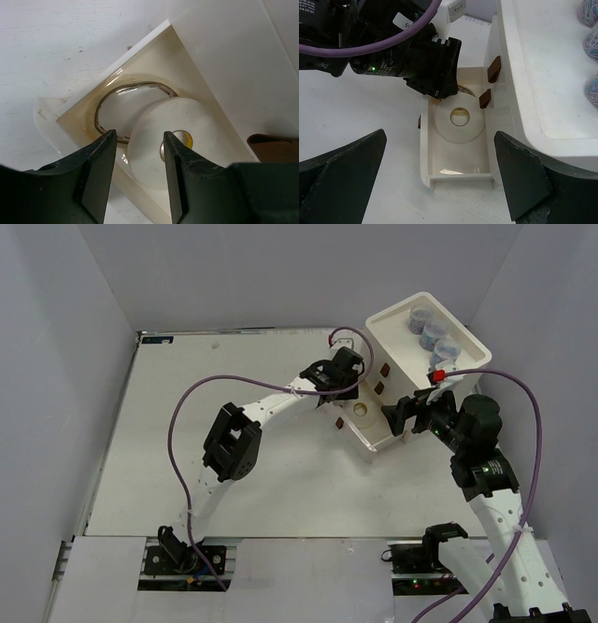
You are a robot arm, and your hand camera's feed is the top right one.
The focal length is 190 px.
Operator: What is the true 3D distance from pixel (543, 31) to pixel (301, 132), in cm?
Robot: 52.8 centimeters
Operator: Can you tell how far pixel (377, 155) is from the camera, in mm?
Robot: 134 millimeters
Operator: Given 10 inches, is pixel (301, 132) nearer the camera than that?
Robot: nope
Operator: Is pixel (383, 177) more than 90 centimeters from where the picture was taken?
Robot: nope
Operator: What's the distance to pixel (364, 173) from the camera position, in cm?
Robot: 11.2 centimeters
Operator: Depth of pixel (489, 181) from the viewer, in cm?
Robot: 37.9 centimeters
